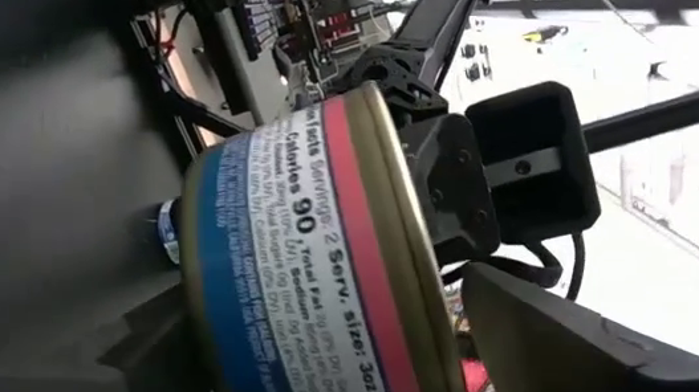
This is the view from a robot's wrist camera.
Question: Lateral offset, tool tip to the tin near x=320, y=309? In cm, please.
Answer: 0.8 centimeters left.

